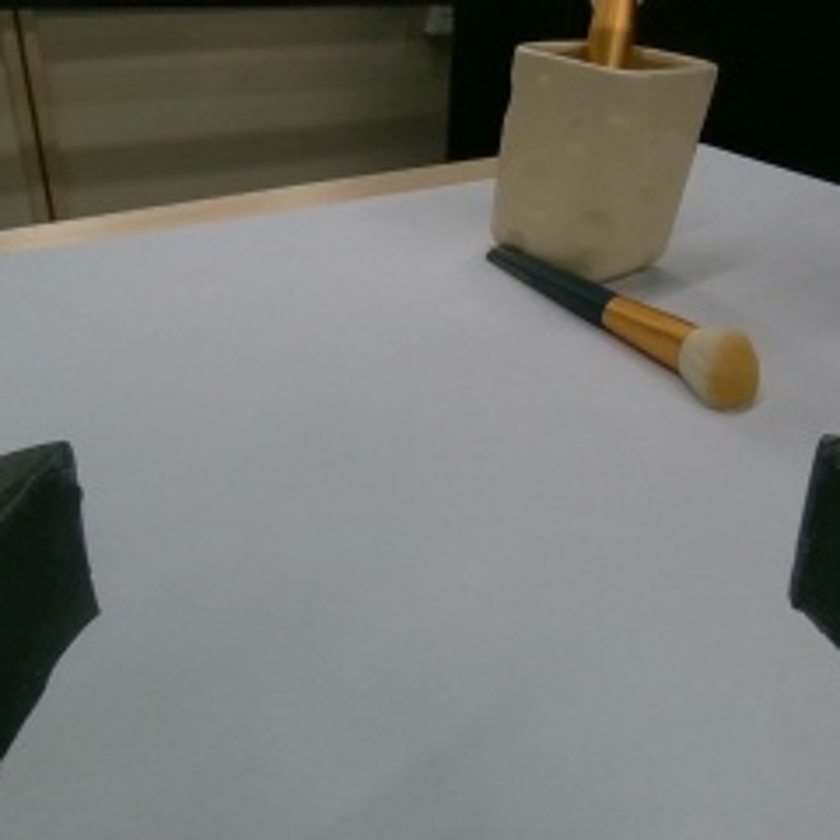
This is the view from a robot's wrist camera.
What's the actual width across the cup? Answer in a sentence. Answer: The width across the cup works out to 9.7 cm.
